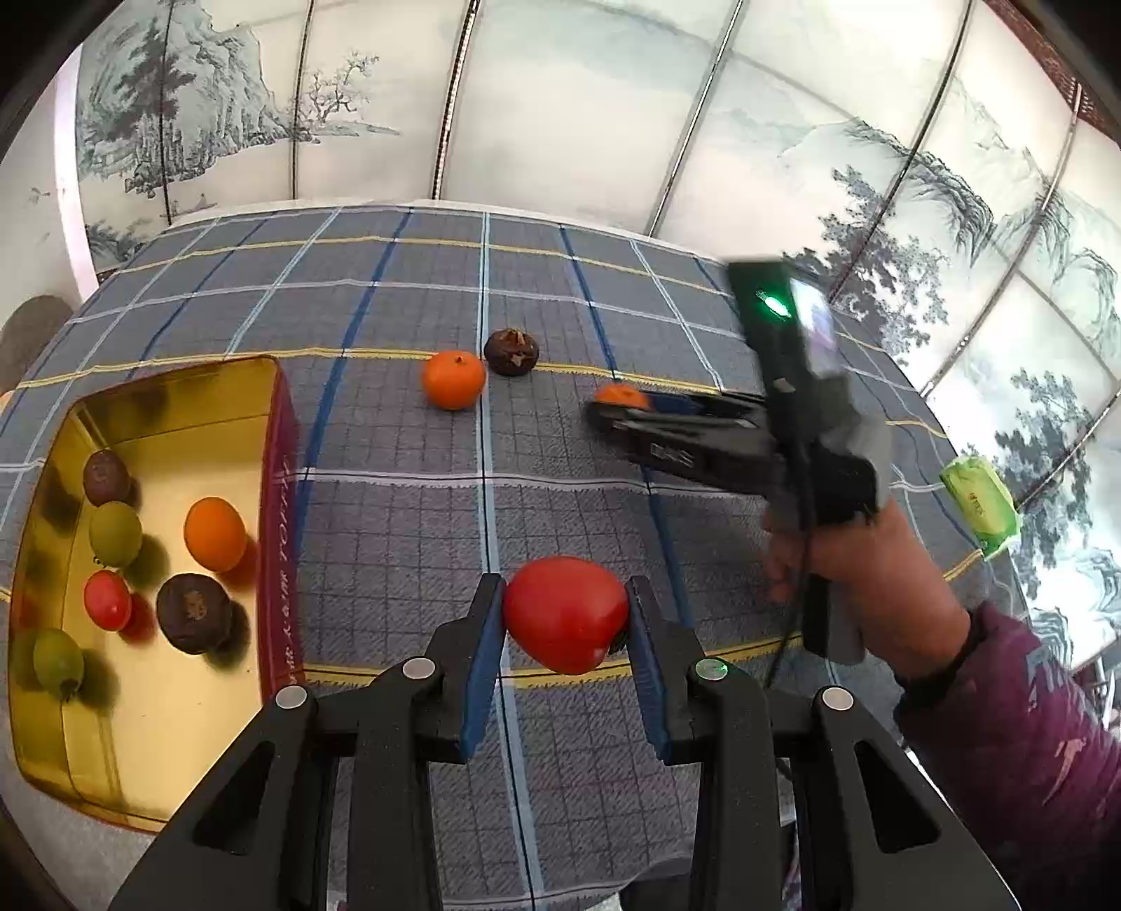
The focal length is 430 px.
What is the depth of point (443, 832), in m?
0.126
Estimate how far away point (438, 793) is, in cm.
13.7
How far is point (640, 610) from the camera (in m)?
0.099
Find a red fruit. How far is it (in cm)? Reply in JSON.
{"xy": [562, 605], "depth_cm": 10.2}
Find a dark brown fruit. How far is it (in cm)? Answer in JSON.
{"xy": [511, 352], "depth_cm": 28.9}
